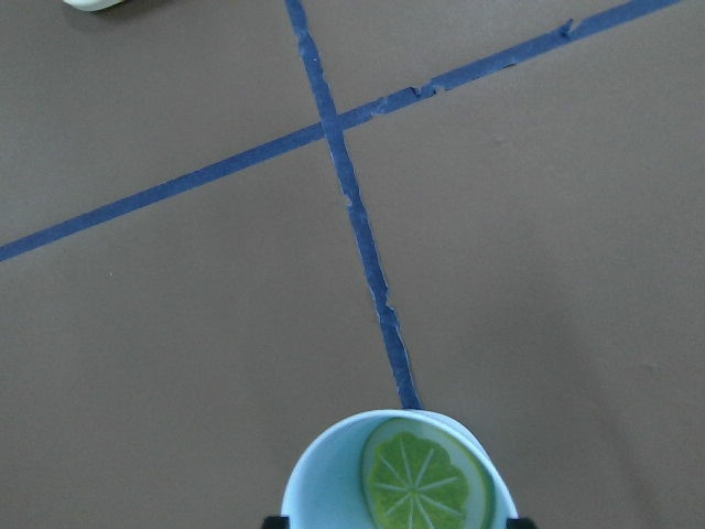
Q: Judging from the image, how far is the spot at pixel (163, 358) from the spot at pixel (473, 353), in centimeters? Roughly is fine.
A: 17
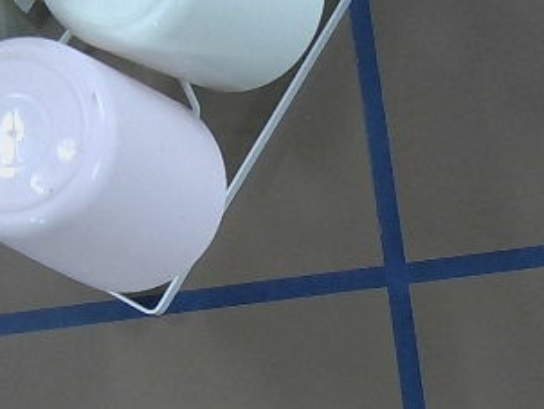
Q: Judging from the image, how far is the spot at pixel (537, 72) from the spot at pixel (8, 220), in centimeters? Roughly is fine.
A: 26
